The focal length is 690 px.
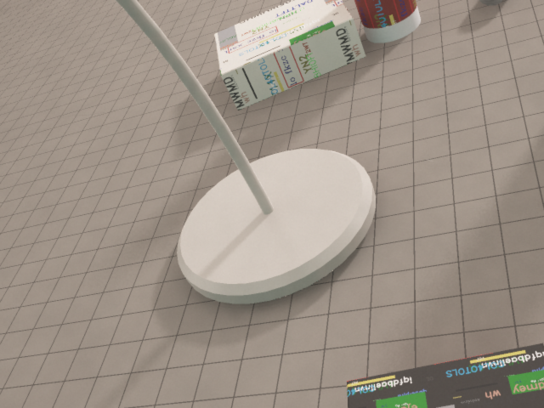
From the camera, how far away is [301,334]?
1.292ft

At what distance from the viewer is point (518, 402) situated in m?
0.28

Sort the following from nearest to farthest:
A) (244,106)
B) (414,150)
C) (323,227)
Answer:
(323,227)
(414,150)
(244,106)

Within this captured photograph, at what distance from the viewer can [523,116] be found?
1.531ft

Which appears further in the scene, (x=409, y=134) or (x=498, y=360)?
(x=409, y=134)

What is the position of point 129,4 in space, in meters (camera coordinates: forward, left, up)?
(0.354, 0.073, 0.103)

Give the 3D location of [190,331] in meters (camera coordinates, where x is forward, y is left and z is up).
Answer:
(0.431, 0.051, -0.080)

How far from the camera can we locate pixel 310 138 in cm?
54.6

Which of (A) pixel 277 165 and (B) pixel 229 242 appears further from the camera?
(A) pixel 277 165

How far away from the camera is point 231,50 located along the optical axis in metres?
0.64

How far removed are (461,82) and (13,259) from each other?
15.52 inches

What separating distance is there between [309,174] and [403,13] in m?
0.21

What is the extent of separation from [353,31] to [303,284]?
0.907 ft

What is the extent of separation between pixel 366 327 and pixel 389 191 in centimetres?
11.4

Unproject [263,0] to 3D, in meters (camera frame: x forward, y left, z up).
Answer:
(0.814, 0.010, 0.241)

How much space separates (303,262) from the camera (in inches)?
16.22

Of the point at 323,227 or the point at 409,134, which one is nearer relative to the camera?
the point at 323,227

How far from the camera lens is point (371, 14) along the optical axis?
1.987 feet

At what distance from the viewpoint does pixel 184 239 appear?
1.564ft

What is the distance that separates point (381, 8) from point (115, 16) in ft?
1.69

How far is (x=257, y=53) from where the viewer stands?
1.998 feet

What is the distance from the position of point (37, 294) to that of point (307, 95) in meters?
0.28

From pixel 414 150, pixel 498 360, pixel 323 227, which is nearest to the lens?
pixel 498 360
